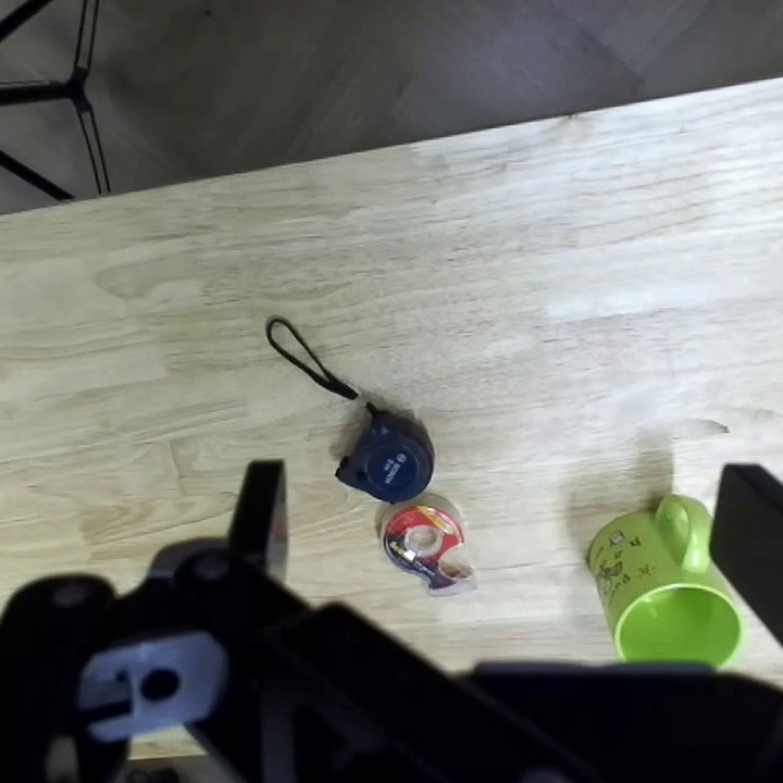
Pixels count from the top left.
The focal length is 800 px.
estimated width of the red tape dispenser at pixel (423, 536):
6.1 centimeters
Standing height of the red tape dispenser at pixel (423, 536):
1.9 centimeters
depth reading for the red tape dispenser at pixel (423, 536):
62.5 centimeters
